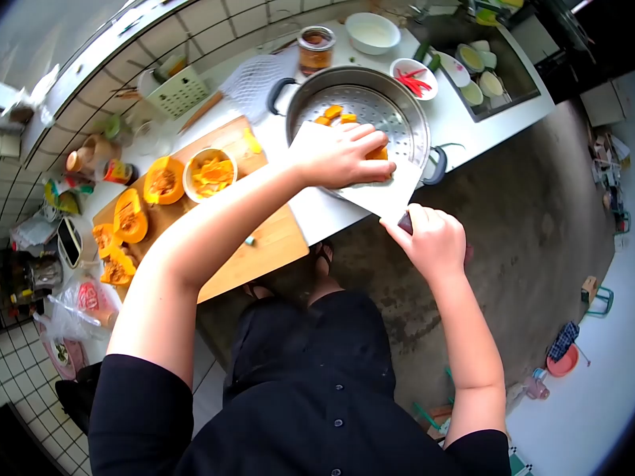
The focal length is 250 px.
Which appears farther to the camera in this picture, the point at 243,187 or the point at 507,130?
the point at 507,130

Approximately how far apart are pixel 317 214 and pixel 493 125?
24.30 inches

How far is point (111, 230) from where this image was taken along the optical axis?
0.455 m

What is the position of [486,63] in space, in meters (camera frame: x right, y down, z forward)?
(0.688, -0.687, 0.603)

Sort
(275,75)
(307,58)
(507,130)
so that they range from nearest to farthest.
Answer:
(307,58)
(275,75)
(507,130)

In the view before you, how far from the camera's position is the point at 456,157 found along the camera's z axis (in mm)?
554

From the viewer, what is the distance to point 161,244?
23.0 cm

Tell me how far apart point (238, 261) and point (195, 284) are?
290 mm

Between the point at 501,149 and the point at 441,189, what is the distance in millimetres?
488

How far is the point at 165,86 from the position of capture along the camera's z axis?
37.6cm

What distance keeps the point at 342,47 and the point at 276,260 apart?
58.5cm

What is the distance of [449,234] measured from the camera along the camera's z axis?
0.270m

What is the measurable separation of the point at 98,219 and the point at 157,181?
0.287 m

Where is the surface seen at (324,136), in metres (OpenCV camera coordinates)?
(0.010, -0.141, 0.320)

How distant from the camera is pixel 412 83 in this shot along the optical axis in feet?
1.608

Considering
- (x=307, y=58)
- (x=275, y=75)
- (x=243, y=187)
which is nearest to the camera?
(x=243, y=187)

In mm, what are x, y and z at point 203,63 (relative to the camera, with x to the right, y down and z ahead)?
(-290, -456, 464)

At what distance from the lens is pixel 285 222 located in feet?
1.732

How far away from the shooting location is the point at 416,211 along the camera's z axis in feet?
1.003

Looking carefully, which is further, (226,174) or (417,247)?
(226,174)

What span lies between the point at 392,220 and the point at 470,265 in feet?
4.384

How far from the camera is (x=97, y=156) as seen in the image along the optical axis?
39.0cm
